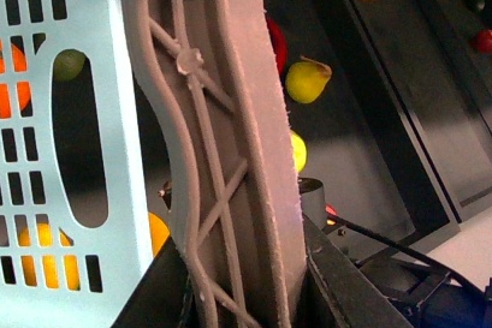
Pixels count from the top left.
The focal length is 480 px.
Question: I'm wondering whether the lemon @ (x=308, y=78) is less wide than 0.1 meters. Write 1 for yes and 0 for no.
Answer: 1

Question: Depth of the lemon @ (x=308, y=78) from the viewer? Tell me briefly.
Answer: Approximately 0.796 meters.

